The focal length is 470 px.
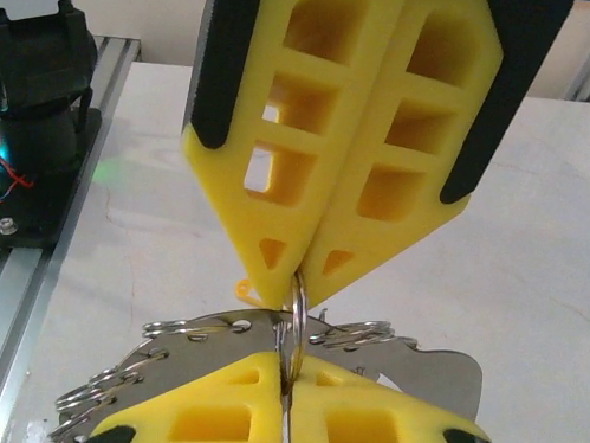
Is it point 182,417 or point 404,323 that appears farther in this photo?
point 404,323

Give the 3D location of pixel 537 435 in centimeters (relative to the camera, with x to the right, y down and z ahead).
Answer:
(15.3, 13.4, 29.8)

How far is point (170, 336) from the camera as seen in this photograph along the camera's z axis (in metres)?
0.096

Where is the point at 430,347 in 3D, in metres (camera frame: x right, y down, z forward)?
(0.097, 0.090, 0.336)

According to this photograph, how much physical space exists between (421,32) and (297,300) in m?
0.051

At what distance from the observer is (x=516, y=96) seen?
7.8 centimetres

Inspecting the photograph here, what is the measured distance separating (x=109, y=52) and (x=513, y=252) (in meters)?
0.542

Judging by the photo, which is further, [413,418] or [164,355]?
[164,355]

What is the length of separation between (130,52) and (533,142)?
0.543 metres

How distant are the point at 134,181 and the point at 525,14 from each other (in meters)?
0.391

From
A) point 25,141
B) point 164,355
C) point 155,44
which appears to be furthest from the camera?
point 155,44

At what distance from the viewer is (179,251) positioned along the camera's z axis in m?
0.363

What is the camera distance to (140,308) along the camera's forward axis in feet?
1.043

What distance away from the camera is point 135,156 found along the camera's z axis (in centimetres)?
44.6

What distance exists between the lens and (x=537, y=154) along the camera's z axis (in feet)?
1.891

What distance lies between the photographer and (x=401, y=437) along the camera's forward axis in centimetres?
6.7

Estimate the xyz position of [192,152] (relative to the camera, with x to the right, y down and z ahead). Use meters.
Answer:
(-0.016, -0.011, 0.071)

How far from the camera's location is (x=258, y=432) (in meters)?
0.064

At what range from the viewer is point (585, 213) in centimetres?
49.5

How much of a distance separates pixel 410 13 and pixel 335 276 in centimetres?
4.6

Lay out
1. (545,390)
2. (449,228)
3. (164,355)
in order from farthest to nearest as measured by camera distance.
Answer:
(449,228)
(545,390)
(164,355)

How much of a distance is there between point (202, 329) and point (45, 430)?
214 mm
